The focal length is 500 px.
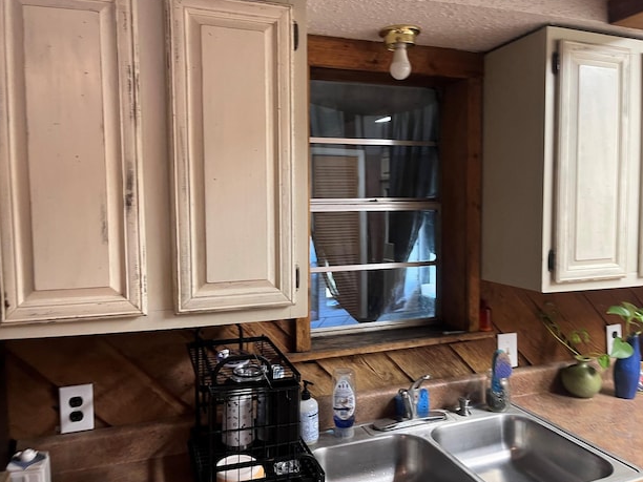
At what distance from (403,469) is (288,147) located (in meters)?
1.10

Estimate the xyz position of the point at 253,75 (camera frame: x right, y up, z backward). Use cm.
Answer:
(-17, 40, -121)

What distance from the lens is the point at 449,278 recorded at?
6.44 ft

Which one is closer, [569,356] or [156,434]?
[156,434]

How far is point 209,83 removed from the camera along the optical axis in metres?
1.17

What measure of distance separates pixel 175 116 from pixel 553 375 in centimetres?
171

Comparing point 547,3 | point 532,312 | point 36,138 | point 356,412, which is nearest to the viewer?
point 36,138

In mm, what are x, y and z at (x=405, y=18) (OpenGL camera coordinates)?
(244, 650, -1439)

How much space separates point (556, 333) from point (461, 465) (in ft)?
2.73

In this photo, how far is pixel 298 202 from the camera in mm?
1274

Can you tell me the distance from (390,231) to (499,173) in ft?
1.48

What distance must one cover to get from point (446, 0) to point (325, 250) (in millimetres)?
908

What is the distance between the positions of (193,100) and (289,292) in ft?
1.71

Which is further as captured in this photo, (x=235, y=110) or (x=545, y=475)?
(x=545, y=475)

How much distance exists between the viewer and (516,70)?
1658 millimetres

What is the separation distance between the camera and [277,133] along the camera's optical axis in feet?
4.06

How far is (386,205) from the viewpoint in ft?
6.22

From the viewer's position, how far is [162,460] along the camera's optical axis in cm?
146

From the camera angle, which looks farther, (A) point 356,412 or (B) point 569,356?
(B) point 569,356

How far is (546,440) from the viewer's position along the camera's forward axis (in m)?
1.63

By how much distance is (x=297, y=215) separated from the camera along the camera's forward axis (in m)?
1.27

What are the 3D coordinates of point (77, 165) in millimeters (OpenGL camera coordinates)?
(-536, 166, -1089)

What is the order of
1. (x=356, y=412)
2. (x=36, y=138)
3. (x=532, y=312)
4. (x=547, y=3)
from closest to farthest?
(x=36, y=138) < (x=547, y=3) < (x=356, y=412) < (x=532, y=312)
